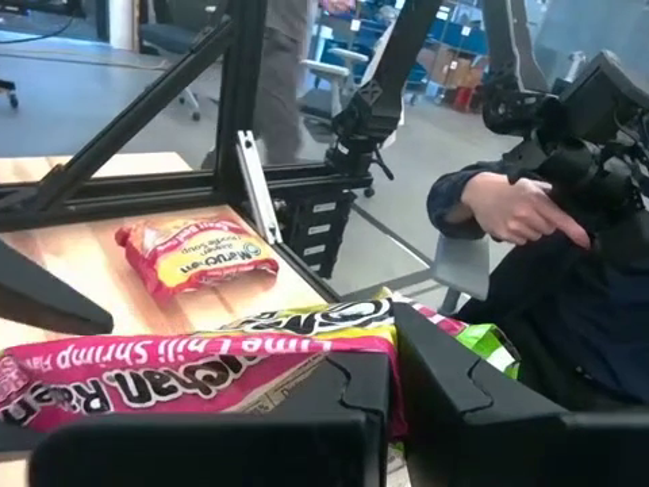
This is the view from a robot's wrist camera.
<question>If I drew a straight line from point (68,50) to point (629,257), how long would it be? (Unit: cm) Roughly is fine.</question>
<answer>Looks like 478 centimeters.</answer>
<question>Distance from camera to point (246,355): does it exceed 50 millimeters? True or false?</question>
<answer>true</answer>
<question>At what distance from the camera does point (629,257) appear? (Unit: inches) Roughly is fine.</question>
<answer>The camera is 17 inches from point (629,257).</answer>
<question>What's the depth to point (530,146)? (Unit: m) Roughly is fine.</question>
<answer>Estimated at 0.46 meters.</answer>
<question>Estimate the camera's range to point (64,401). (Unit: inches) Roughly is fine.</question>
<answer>Point (64,401) sits about 4 inches away.</answer>
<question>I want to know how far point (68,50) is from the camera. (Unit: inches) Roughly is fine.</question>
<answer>About 160 inches from the camera.</answer>
